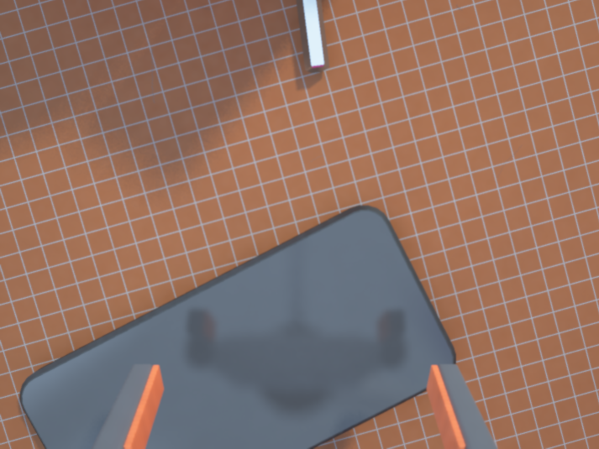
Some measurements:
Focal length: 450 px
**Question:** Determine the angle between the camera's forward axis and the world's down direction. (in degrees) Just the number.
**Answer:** 3

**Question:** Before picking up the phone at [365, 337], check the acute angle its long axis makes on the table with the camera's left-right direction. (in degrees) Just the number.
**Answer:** 27

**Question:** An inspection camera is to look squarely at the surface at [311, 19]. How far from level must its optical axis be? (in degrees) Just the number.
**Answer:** 90

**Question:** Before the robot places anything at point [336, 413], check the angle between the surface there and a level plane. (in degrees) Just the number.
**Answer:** 0

